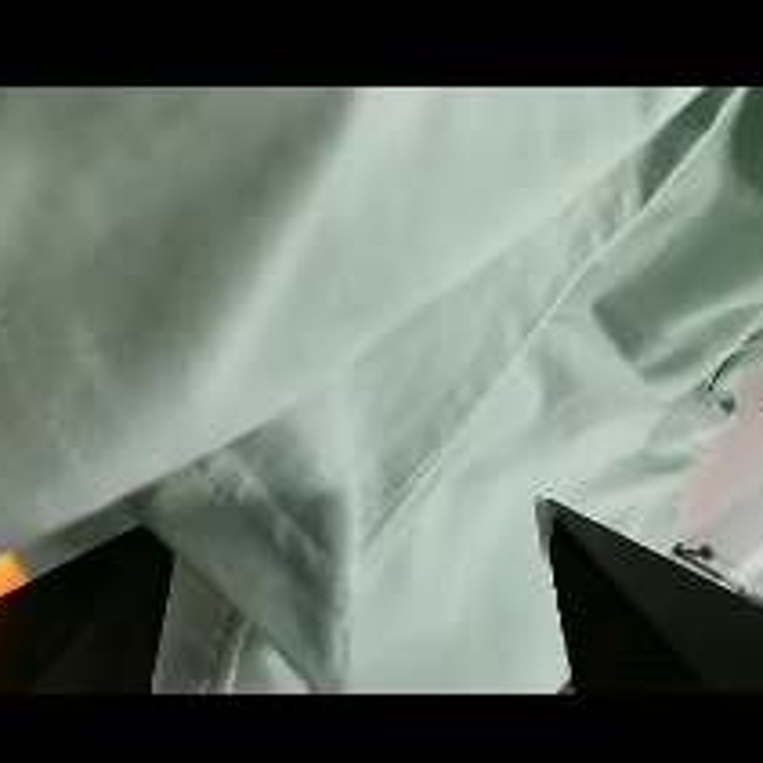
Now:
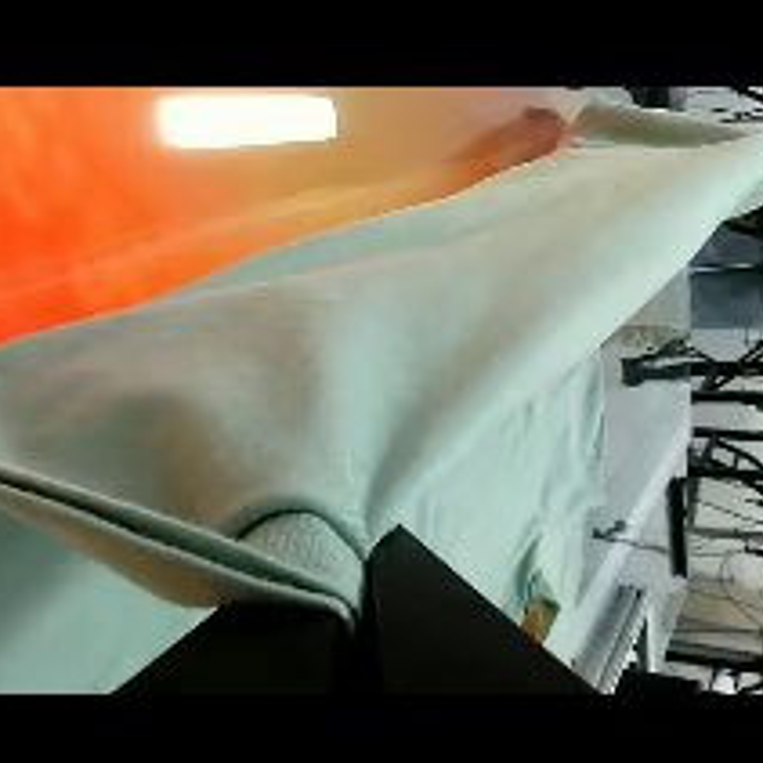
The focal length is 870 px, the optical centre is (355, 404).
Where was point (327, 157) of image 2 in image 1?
out of view
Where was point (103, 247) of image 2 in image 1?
out of view
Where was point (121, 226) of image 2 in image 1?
out of view
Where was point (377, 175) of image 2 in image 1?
out of view
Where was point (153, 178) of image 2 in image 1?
out of view
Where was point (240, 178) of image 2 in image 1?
out of view
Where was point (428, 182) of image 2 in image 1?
out of view
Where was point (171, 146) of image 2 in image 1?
out of view
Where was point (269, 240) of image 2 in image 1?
out of view
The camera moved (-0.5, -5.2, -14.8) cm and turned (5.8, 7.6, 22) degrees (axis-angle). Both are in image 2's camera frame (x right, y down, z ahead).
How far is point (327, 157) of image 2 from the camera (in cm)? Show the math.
Match in image 1: out of view, so can't triangulate
Depth ≈ 36.6 cm
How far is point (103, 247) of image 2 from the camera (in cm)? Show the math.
Match in image 1: out of view, so can't triangulate
Depth ≈ 26.2 cm
